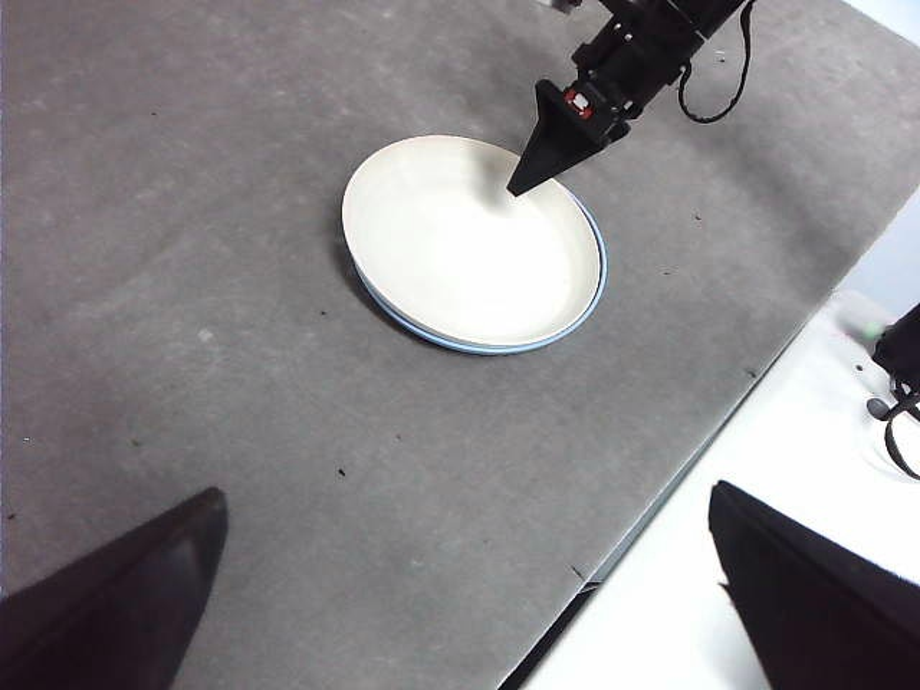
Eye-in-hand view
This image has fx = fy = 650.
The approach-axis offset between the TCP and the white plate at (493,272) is 38.9 centimeters.
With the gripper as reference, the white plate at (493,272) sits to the right.
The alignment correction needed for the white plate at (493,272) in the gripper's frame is 1.7 centimeters to the right and 5.3 centimeters down.
